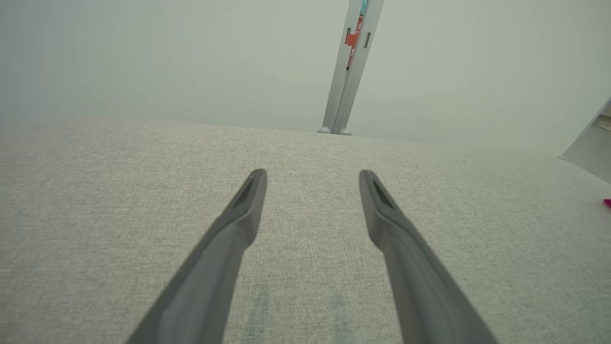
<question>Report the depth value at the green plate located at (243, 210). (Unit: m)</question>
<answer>Not visible</answer>
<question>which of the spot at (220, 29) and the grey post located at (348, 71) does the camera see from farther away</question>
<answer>The grey post located at (348, 71)</answer>
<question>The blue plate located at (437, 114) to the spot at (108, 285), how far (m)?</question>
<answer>Not in view</answer>
